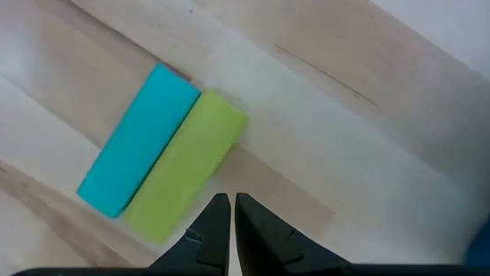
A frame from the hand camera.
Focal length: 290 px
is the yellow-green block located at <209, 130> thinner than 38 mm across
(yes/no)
yes
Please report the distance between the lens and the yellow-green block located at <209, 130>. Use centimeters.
Close to 13.4 cm.
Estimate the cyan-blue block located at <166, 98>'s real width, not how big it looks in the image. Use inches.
Something like 1.0 in.
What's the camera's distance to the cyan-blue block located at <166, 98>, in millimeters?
About 135 mm.
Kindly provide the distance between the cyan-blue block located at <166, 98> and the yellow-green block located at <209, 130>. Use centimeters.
Approximately 2.5 cm.
